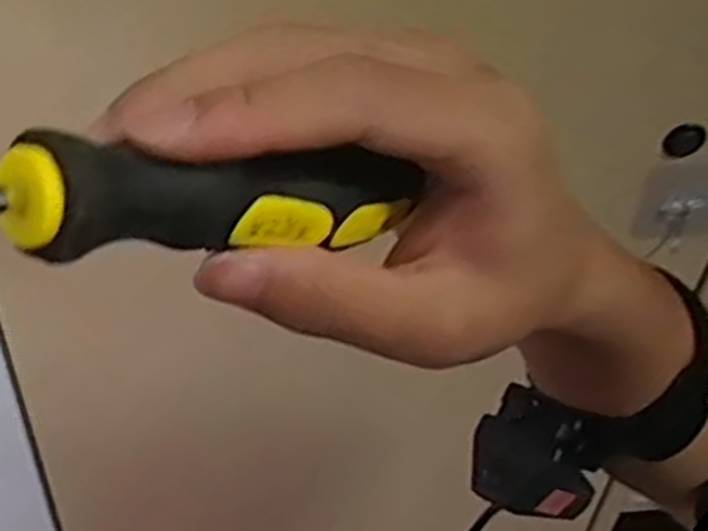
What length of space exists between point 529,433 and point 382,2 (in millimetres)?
213

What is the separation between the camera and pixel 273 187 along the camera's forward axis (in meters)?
0.20

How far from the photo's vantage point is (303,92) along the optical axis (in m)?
0.19

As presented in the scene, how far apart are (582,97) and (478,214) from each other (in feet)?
1.11

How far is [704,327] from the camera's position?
36.5cm

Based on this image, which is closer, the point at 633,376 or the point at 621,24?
the point at 633,376

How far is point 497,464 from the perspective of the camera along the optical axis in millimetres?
360

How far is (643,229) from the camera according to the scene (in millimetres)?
574

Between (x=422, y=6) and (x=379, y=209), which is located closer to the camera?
(x=379, y=209)

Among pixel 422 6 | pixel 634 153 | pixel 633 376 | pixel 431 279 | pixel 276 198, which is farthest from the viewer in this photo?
pixel 634 153

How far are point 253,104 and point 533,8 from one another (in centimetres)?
32.5

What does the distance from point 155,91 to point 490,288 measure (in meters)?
0.09

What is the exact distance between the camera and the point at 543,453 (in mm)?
363

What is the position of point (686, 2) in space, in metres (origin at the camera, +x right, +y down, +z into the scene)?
(0.161, -0.127, 0.472)

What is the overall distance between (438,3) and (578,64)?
92 millimetres

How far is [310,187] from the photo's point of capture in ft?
0.67

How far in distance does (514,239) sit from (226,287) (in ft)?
0.22

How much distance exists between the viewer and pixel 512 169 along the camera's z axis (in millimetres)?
215

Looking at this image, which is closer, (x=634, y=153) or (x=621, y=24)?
(x=621, y=24)

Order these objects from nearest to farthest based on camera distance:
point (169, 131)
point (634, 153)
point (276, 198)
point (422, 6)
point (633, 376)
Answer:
point (169, 131) < point (276, 198) < point (633, 376) < point (422, 6) < point (634, 153)

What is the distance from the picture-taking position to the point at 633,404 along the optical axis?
352 mm

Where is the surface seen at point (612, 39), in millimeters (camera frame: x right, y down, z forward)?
(131, -115, 495)

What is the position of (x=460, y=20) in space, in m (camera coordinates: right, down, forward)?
(0.052, -0.121, 0.479)
